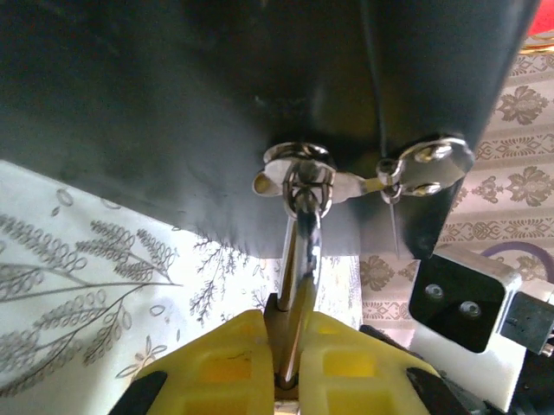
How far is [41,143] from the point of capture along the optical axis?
6.6 cm

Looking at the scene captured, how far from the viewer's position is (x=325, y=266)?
33.4 centimetres

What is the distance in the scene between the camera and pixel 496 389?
0.17 metres

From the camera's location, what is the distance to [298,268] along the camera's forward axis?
0.242 feet

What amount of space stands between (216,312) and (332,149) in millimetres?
93

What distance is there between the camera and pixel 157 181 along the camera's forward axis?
0.09 metres

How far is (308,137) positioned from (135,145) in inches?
1.40

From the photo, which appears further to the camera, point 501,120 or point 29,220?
point 501,120

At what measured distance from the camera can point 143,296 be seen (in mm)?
99

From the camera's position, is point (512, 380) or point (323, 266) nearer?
point (512, 380)

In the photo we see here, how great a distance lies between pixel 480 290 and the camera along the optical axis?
15.6cm

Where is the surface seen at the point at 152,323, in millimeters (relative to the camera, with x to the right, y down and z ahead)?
(-39, 35, 102)

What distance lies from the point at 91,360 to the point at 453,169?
9.6cm

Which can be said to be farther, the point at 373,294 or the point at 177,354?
the point at 373,294

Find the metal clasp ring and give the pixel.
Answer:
(299, 173)

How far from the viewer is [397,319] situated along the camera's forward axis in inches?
24.51

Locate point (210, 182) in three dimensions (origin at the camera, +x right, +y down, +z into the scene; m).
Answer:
(-0.018, -0.007, 0.088)

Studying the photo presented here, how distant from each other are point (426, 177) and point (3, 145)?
0.293 feet
